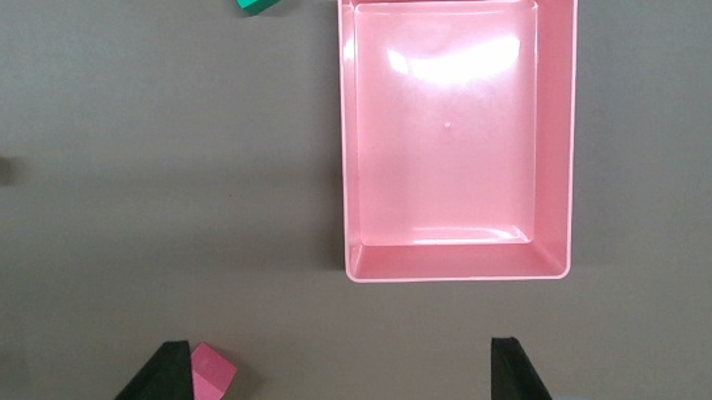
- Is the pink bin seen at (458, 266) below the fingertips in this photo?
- No.
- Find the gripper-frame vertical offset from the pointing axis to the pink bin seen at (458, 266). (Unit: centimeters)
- 10.8 centimeters down.
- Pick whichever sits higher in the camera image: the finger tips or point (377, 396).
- The finger tips.
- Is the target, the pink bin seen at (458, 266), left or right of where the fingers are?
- Right.
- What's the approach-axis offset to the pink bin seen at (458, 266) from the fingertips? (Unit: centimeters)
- About 40.7 centimeters.
